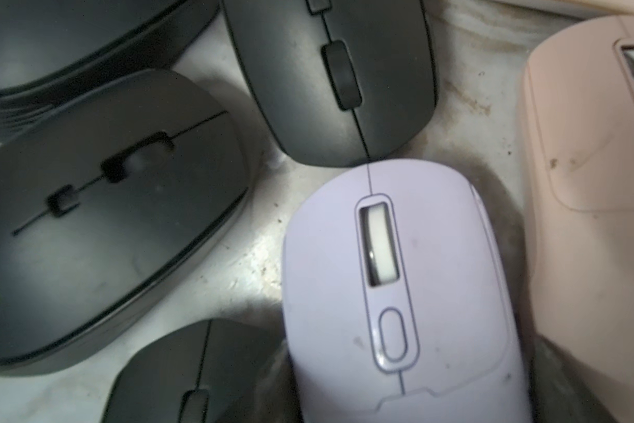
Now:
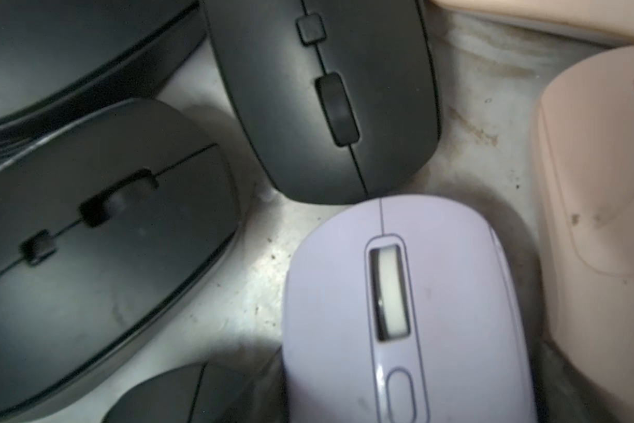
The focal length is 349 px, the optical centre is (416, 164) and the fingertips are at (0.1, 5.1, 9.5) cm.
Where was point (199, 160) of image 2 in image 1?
[212, 125]
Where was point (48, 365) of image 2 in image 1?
[71, 310]
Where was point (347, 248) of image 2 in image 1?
[339, 207]
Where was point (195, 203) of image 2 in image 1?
[207, 165]
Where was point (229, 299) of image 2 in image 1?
[237, 261]
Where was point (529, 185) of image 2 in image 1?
[518, 151]
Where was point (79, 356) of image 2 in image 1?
[100, 303]
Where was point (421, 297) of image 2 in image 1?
[408, 246]
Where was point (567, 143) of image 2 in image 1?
[550, 100]
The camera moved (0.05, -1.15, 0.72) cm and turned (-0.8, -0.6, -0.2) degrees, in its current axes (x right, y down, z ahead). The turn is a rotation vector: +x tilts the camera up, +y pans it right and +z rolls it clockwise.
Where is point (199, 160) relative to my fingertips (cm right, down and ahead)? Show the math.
Same point in image 1: (212, 125)
Lens distortion: small
Corrected for the turn = (212, 125) rotated by (0.8, 0.6, 0.2) degrees = (217, 120)
Parallax in y = 120 - 160 = -40 px
Pixels from centre = 120 - 164 = -44 px
Depth = (focal length * move down - pixels from centre * move ahead) / parallax = (349 * (-1.15) - (-44) * 0.72) / (-40) = (-401.35 - (-31.68)) / (-40) = -369.67 / (-40) = 9.2 cm
Right of the camera = (x - centre x) * depth / focal length = (199 - 416) * 9.2 / 349 = -5.7 cm
Down from the camera = (y - centre y) * depth / focal length = (160 - 164) * 9.2 / 349 = -0.1 cm
From the fingertips = (right, down, depth) - fingertips = (-5.7, -0.1, 9.2) - (0.1, 5.1, 9.5) = (-5.8, -5.2, -0.3) cm
Would closing now pinch that exact spot? no
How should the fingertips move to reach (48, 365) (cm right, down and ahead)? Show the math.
Same point in image 1: (71, 310)
Lens distortion: small
Corrected for the turn = (71, 310) rotated by (0.8, 0.6, 0.2) degrees = (80, 302)
Parallax in y = 302 - 365 = -63 px
Pixels from centre = 302 - 164 = 138 px
Depth = (focal length * move down - pixels from centre * move ahead) / parallax = (349 * (-1.15) - 138 * 0.72) / (-63) = (-401.35 - 99.36) / (-63) = -500.71 / (-63) = 7.9 cm
Right of the camera ~ -8.4 cm
Down from the camera ~ 4.3 cm
From the fingertips = (right, down, depth) - fingertips = (-8.4, 4.3, 7.9) - (0.1, 5.1, 9.5) = (-8.5, -0.8, -1.6) cm
Would closing now pinch that exact spot? no
